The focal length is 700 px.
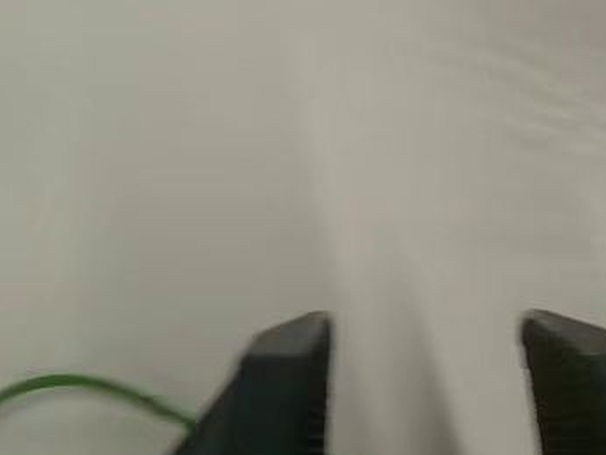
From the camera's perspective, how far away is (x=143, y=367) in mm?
126

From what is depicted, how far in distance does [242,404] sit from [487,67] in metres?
0.20

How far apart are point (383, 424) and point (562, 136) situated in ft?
0.47

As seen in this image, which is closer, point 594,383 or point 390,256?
point 594,383

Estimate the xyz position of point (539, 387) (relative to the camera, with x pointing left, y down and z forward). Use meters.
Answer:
(-0.031, 0.021, 0.088)

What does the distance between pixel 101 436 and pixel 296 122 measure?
0.10m

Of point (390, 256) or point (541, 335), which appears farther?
point (390, 256)

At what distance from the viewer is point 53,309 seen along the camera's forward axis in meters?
0.13

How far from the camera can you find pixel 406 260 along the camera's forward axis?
0.559 ft

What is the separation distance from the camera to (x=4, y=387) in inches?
4.53

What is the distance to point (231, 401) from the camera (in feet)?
0.23

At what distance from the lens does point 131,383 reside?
0.12m

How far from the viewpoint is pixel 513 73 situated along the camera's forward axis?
247 mm

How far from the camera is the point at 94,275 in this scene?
0.435ft

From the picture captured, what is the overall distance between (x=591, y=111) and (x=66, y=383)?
0.702 ft

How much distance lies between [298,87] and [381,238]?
0.05 m

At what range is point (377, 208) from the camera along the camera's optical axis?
0.18 m

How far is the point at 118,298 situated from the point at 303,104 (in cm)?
7.9

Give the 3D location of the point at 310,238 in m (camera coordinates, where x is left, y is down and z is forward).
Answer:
(-0.002, 0.003, 0.161)

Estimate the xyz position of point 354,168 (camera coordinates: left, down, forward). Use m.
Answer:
(-0.014, -0.015, 0.181)
